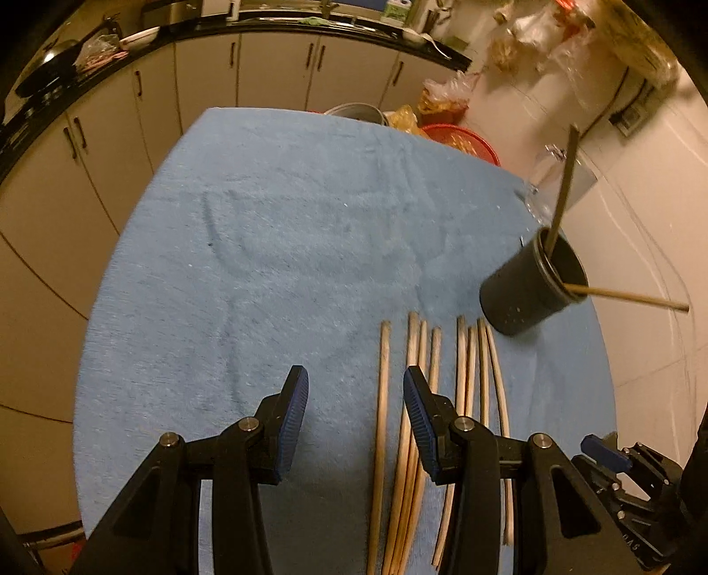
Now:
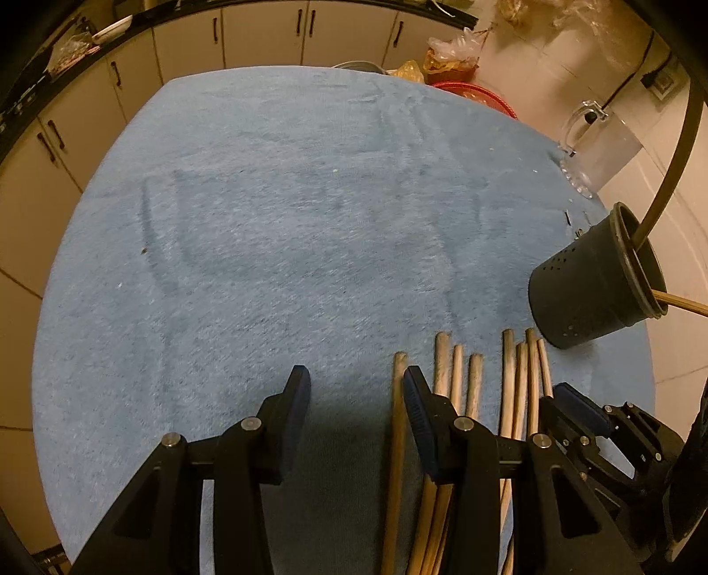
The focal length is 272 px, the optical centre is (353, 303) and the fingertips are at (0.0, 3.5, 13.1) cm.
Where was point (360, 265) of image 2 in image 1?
[362, 268]
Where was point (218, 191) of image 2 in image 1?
[265, 211]
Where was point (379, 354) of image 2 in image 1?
[372, 321]
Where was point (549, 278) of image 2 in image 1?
[493, 283]
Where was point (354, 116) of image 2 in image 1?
[359, 163]
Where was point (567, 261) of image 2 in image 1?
[505, 271]
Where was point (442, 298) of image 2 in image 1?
[414, 292]
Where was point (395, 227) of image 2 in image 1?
[385, 245]
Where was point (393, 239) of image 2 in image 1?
[383, 253]
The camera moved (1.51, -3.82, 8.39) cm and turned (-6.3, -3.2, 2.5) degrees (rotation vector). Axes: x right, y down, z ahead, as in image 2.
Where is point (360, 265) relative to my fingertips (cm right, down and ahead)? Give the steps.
Same point in image 1: (362, 268)
Lens distortion: small
Without the rotation = (362, 268) rotated by (6.3, 3.2, -2.5) degrees = (375, 236)
Shift in y = 236 - 265 = -29 px
Pixels from centre = 236 - 303 = -67 px
Depth = (focal length * move down - pixels from centre * move ahead) / shift = (272 * (-3.82) - (-67) * 8.39) / (-29) = (-1039.04 - (-562.13)) / (-29) = -476.91 / (-29) = 16.4 cm
Right of the camera = (x - centre x) * depth / focal length = (360 - 353) * 16.4 / 272 = 0.4 cm
Down from the camera = (y - centre y) * depth / focal length = (265 - 303) * 16.4 / 272 = -2.3 cm
From the fingertips = (right, down, depth) - fingertips = (0.4, -2.3, 16.4) - (0.0, 3.5, 13.1) = (0.4, -5.8, 3.3) cm
Would the fingertips close on that exact spot? no
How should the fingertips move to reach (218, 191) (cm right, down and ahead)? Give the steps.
Same point in image 1: (265, 211)
Lens distortion: too large to triangulate
Estimated depth: about 16.0 cm
Right of the camera: about -9.4 cm
Down from the camera: about -7.8 cm
From the fingertips = (right, down, depth) - fingertips = (-9.4, -7.8, 16.0) - (0.0, 3.5, 13.1) = (-9.4, -11.3, 2.9) cm
Would the fingertips close on that exact spot? no
